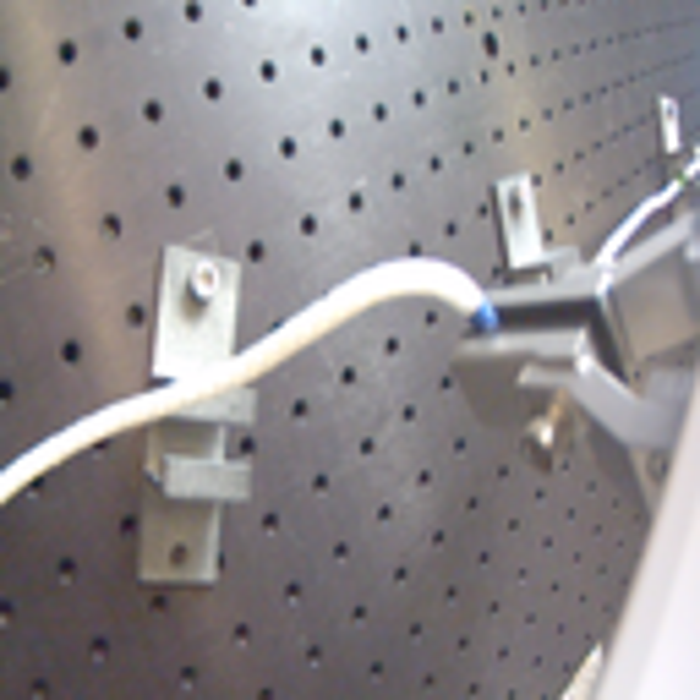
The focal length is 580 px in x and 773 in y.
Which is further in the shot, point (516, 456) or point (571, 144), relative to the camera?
point (571, 144)

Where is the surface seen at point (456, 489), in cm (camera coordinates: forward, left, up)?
(27.0, -4.8, -4.8)

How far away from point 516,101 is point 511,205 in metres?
0.049

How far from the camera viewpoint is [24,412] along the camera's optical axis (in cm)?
16.3

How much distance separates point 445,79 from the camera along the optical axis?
10.54 inches

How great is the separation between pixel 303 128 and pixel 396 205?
0.050 metres

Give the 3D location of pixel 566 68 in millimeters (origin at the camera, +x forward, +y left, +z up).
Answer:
(330, -133, 136)

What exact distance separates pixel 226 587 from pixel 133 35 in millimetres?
162

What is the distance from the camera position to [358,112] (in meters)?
0.238

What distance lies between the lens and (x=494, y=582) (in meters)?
0.286

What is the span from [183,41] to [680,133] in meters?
0.427

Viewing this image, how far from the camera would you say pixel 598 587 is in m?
0.349

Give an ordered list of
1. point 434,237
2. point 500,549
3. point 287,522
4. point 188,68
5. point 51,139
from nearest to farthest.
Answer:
point 51,139
point 188,68
point 287,522
point 434,237
point 500,549

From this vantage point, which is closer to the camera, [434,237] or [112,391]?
[112,391]

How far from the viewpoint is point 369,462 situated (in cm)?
24.0

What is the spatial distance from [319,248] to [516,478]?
0.479 ft

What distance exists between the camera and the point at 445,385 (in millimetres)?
271

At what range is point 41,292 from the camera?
166 millimetres

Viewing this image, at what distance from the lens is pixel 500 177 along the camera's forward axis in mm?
289

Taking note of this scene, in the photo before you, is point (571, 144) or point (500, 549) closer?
point (500, 549)

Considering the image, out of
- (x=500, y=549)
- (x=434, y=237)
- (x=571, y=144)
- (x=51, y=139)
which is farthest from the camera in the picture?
(x=571, y=144)

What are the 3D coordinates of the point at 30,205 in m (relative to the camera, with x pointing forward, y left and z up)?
(0.164, 0.105, 0.036)

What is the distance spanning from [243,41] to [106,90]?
0.184 ft
